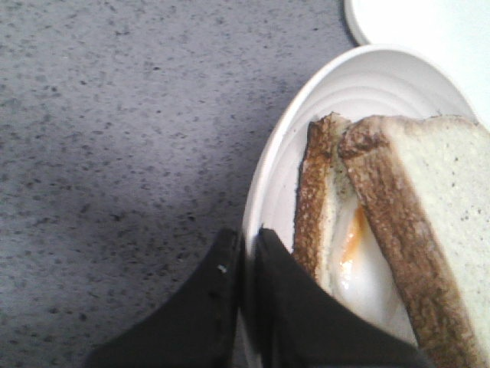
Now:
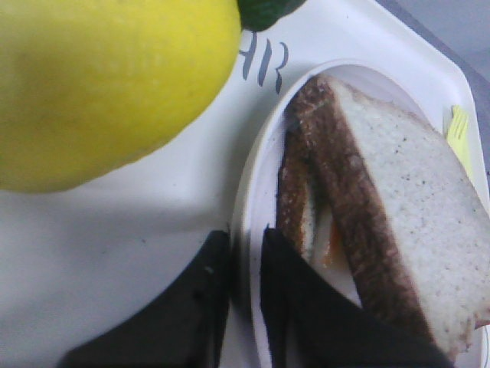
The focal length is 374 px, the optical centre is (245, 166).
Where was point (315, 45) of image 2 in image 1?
out of view
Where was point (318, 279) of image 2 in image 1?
on the gripper
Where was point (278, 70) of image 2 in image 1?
out of view
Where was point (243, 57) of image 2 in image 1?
out of view
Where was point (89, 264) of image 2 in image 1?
out of view
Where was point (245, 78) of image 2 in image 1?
out of view
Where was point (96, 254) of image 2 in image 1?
out of view
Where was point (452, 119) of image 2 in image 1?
out of view
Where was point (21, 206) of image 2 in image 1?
out of view
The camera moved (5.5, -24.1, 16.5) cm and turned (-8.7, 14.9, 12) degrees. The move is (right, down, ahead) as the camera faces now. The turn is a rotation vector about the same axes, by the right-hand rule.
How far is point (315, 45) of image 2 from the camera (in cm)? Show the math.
Match in image 1: out of view, so can't triangulate
Depth ~ 22.0 cm
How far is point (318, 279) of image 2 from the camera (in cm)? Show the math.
Match in image 1: it moves with the camera, so can't triangulate
Depth ~ 8.4 cm
